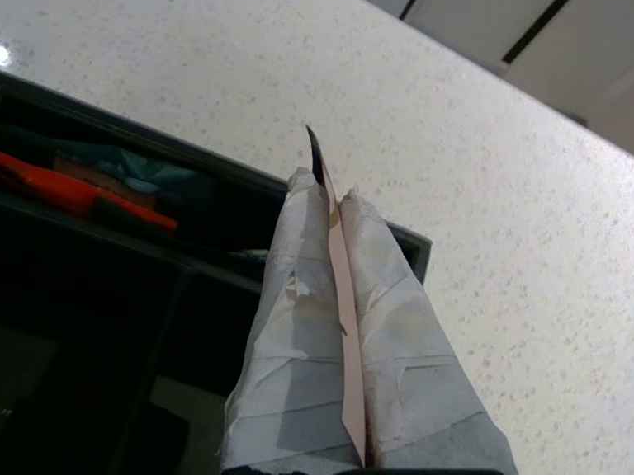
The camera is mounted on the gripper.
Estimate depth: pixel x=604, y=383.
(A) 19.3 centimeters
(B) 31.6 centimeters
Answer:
(B)
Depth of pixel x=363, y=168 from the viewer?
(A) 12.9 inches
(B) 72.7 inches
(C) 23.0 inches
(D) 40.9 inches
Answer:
(A)
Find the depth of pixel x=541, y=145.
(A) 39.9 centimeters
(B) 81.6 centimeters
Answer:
(A)
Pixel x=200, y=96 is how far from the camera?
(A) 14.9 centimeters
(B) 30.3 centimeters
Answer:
(B)
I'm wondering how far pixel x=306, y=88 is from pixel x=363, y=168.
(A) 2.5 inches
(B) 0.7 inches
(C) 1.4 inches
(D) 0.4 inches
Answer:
(A)
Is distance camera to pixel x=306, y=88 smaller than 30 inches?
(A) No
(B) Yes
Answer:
(B)
